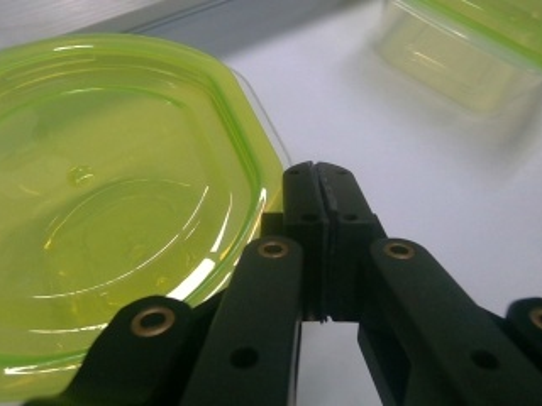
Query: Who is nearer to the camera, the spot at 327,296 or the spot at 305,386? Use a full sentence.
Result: When the spot at 327,296 and the spot at 305,386 are compared by distance to the camera, the closer is the spot at 327,296.
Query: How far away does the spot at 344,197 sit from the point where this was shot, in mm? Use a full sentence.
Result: In camera coordinates, the spot at 344,197 has a depth of 98 mm.
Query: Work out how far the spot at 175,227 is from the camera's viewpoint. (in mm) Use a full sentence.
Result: The distance from the camera to the spot at 175,227 is 152 mm.
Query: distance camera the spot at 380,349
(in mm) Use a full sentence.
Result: Measured from the camera, the spot at 380,349 is 74 mm away.
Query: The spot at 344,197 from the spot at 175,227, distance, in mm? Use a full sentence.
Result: The spot at 344,197 and the spot at 175,227 sit about 80 mm from each other.
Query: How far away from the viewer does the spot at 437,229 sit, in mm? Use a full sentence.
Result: The estimated depth of the spot at 437,229 from the camera is 171 mm.
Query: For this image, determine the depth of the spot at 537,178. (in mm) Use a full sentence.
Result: From the lens, the spot at 537,178 is about 191 mm away.
